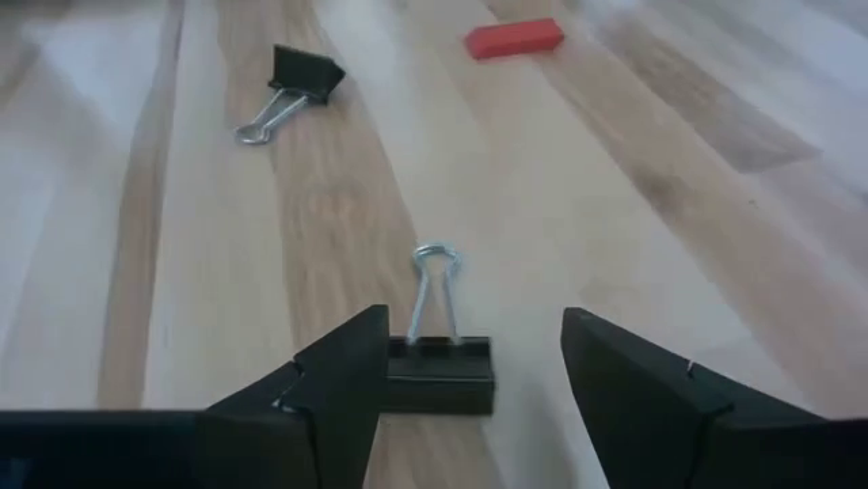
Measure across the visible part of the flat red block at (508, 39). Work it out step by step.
Real size ≈ 5.2 cm
Endpoints: (466, 45), (563, 32)
Size in pixels = √((563 - 466)² + (45 - 32)²) = 98 px
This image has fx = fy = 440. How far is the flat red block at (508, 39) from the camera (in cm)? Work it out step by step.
Depth = focal length × real size / size in pixels = 440 × 5.2 / 98 = 23.3 cm
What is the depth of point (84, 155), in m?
0.191
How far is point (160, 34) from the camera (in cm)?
25.6
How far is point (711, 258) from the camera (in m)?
0.150
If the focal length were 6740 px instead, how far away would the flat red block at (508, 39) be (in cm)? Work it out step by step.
Depth = focal length × real size / size in pixels = 6740 × 5.2 / 98 = 357.6 cm
